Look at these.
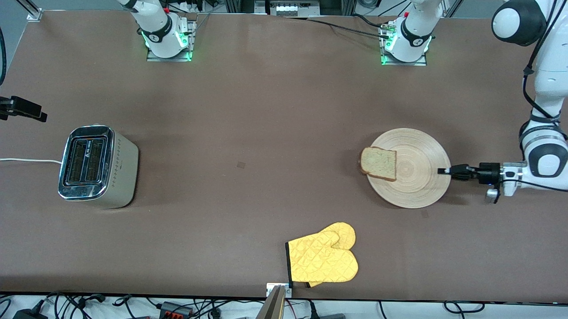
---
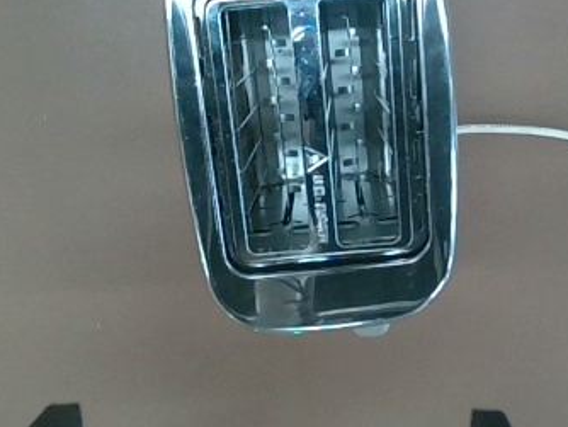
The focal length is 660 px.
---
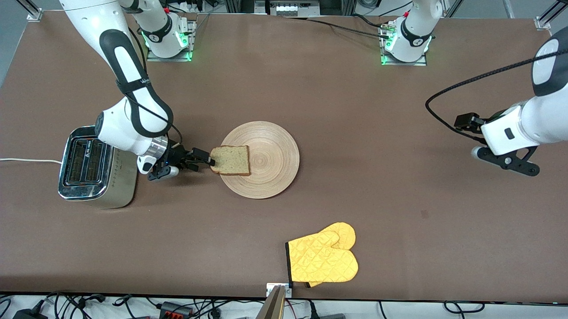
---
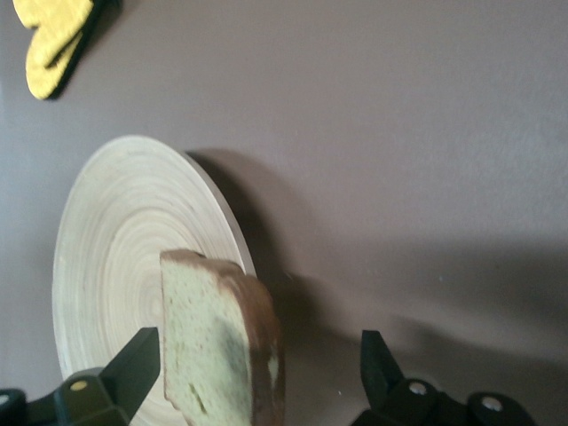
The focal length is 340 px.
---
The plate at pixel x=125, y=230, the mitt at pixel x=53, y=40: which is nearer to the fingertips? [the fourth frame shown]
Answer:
the plate
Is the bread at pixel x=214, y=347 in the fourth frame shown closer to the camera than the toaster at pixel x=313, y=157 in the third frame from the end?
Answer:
yes
